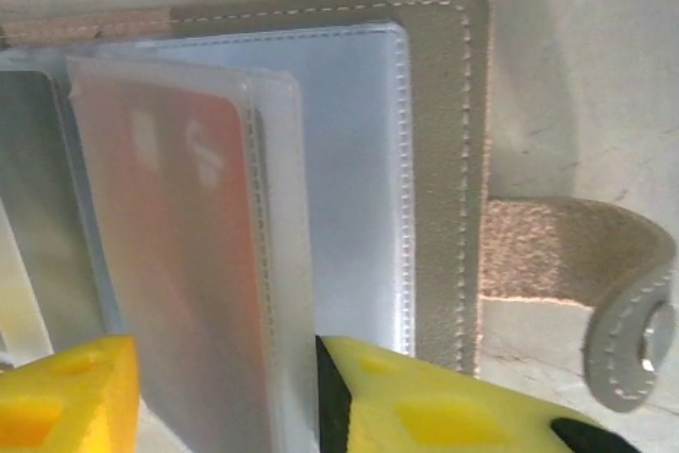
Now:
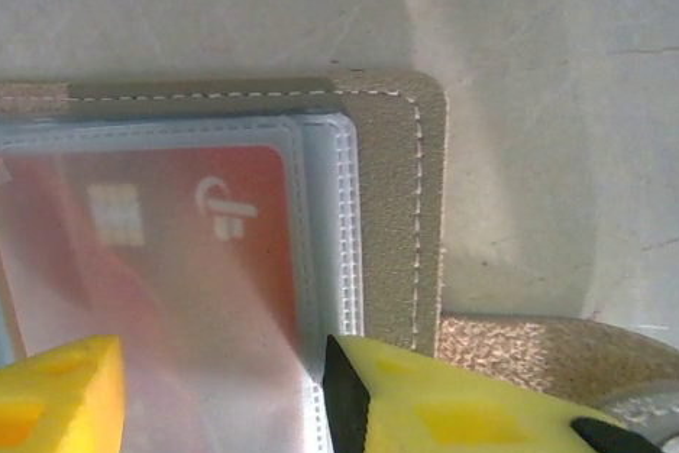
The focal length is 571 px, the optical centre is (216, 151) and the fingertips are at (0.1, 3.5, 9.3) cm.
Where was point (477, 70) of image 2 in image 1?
out of view
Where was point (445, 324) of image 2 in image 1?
[490, 206]
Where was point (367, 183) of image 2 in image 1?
[421, 82]
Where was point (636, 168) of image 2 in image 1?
[657, 60]
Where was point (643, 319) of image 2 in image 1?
[665, 196]
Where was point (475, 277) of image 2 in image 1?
[517, 164]
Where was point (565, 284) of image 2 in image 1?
[596, 167]
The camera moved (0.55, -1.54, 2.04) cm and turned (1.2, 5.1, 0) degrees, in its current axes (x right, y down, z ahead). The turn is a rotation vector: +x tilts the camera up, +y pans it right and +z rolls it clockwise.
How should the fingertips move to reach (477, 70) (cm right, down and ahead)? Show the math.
Same point in image 1: out of view, so can't triangulate
Depth ≈ 8.0 cm
Right of the camera = (x - centre x) × depth / focal length = (477 - 216) × 8.0 / 571 = 3.7 cm
Down from the camera = (y - centre y) × depth / focal length = (70 - 151) × 8.0 / 571 = -1.1 cm
Offset = (right, down, depth) - fingertips = (3.7, -1.1, 8.0) - (0.1, 3.5, 9.3) = (3.6, -4.6, -1.3) cm
Between the fingers? no
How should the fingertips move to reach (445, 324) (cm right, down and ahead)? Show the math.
Same point in image 1: (490, 206)
Lens distortion: small
With the camera's turn undone = (490, 206) rotated by (-1.2, -5.1, 0) degrees = (430, 216)
Parallax in y = 216 - 324 = -108 px
Pixels from centre = 216 - 151 = 65 px
Depth = (focal length × move down - pixels from centre × move ahead) / parallax = (571 × (-1.54) - 65 × 2.04) / (-108) = (-879.34 - 132.6) / (-108) = -1011.94 / (-108) = 9.4 cm
Right of the camera = (x - centre x) × depth / focal length = (445 - 216) × 9.4 / 571 = 3.8 cm
Down from the camera = (y - centre y) × depth / focal length = (324 - 151) × 9.4 / 571 = 2.8 cm
Offset = (right, down, depth) - fingertips = (3.8, 2.8, 9.4) - (0.1, 3.5, 9.3) = (3.7, -0.7, 0.1) cm
Between the fingers? maybe
